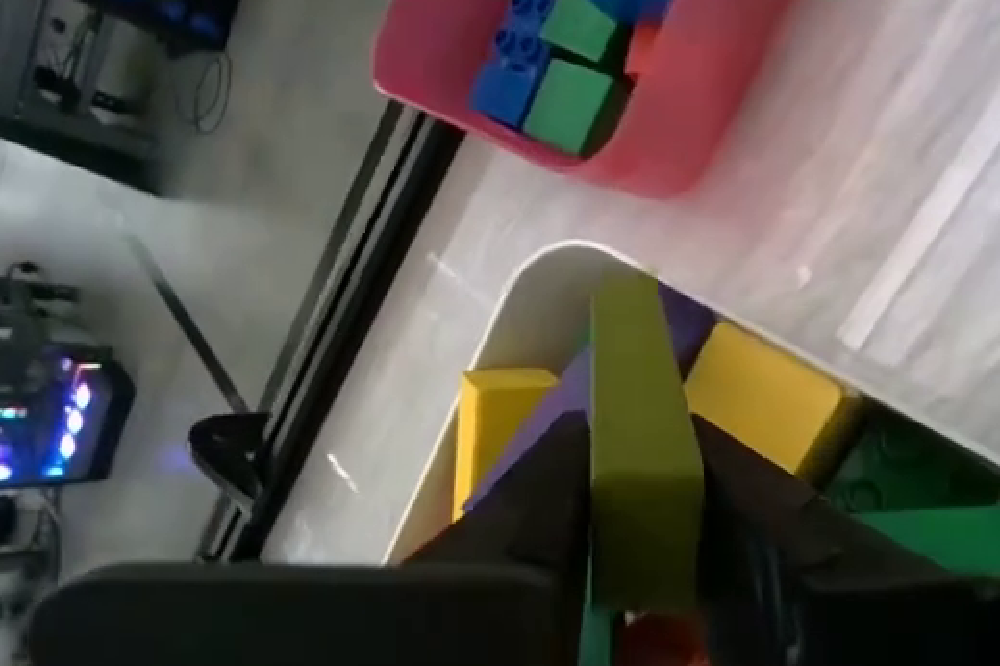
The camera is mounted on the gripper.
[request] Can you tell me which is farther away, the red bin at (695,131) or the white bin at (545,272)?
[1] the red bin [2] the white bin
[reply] 1
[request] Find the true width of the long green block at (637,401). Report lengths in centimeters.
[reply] 1.5 cm
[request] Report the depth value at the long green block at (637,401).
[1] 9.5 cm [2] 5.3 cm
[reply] 1
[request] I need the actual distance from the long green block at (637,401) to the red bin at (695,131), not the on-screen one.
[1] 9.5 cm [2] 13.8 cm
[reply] 2
